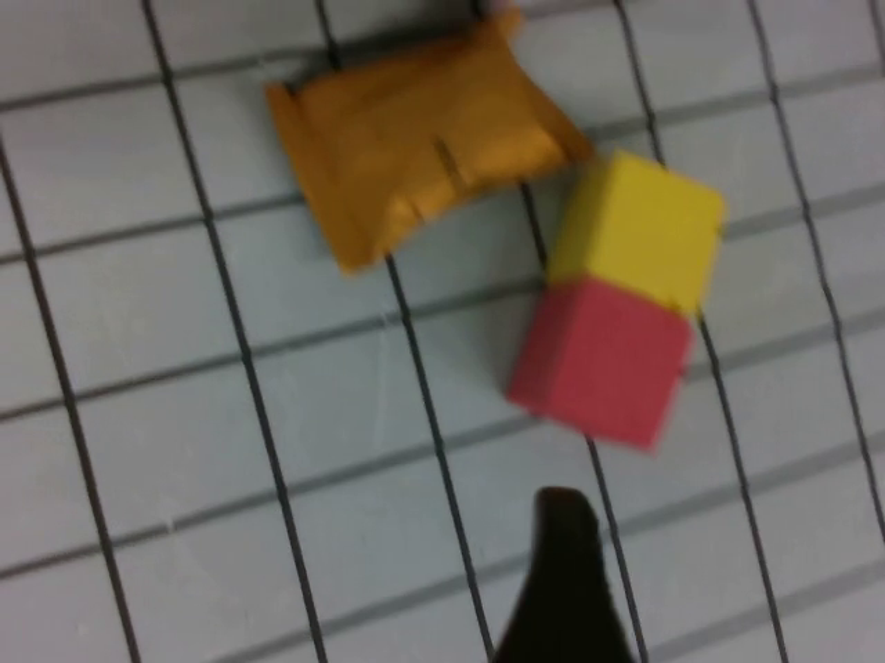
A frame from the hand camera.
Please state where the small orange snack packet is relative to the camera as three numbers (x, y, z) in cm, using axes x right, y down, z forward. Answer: (-0.6, -6.0, 24.7)
